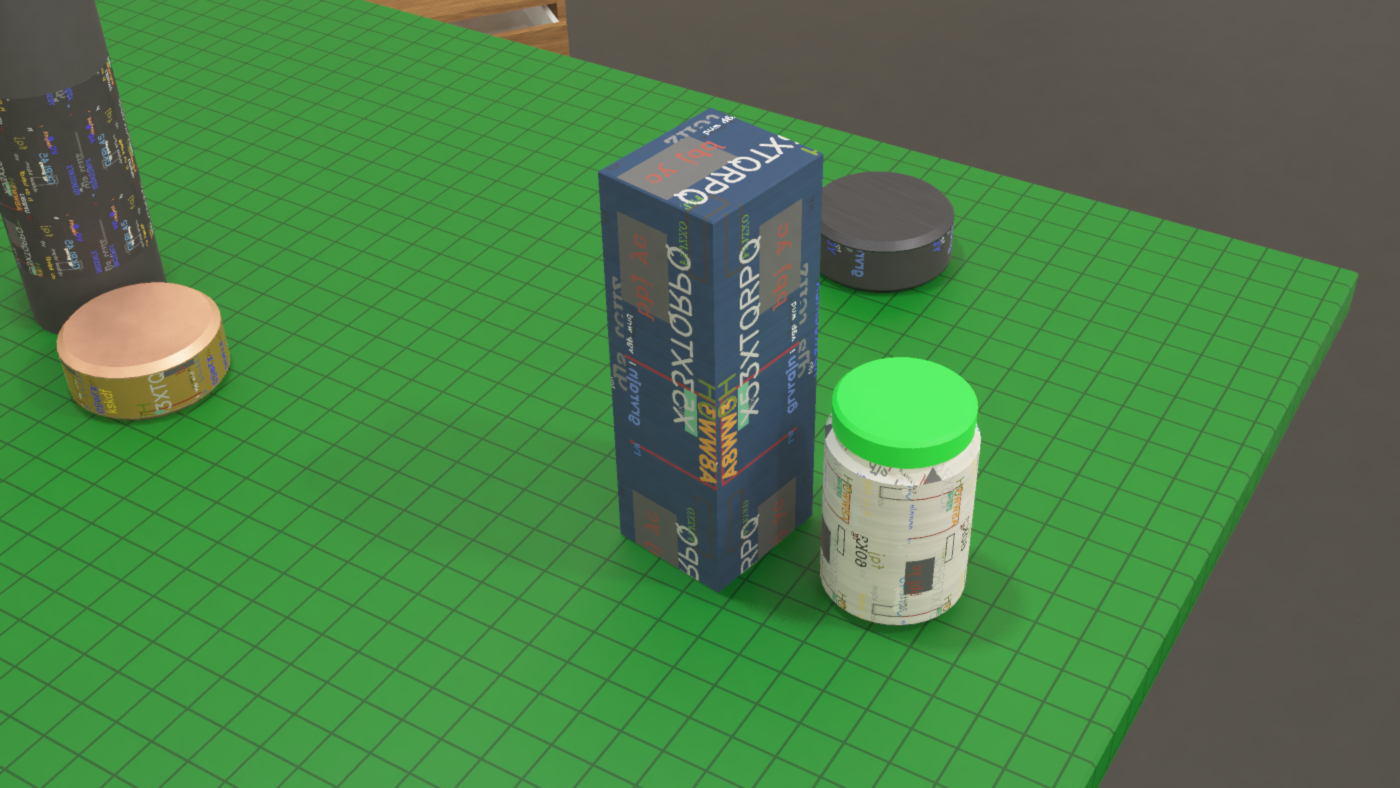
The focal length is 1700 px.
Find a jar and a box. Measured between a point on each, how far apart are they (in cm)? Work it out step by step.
Jar: at (898, 490), depth ≈ 71.2 cm
Box: at (713, 340), depth ≈ 69.7 cm
Difference in the image plane ≈ 10.0 cm
Depth difference = 71.2 − 69.7 = 1.5 cm
Total distance = √(difference in the image plane² + depth difference²) = √(10.0² + 1.5²) = 10.1 cm
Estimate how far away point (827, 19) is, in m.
3.273
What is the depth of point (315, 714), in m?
0.733
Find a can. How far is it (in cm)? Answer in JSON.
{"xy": [884, 232], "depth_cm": 96.2}
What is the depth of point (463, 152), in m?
1.111
